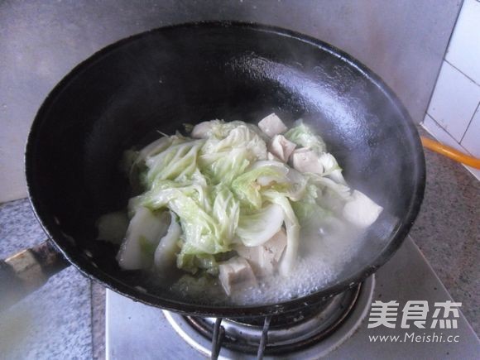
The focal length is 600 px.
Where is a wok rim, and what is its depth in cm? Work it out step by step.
Location: (227, 309)
Opposite edges: (28, 189), (422, 183)
Size in pixels = √((422 - 28)² + (189 - 183)²) = 394 px
True size ≈ 33.1 cm
Depth = focal length · true size / size in pixels = 600 · 33.1 / 394 = 50.4 cm
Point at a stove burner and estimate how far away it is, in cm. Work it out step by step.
Location: (281, 328)
Opposite edges: (185, 340), (364, 315)
Size in pixels = √((364 - 185)² + (340 - 315)²) = 181 px
True size ≈ 17.9 cm
Depth = focal length · true size / size in pixels = 600 · 17.9 / 181 = 59.3 cm
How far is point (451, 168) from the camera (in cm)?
81.1
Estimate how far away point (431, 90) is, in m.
0.841
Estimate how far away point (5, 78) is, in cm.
67.7
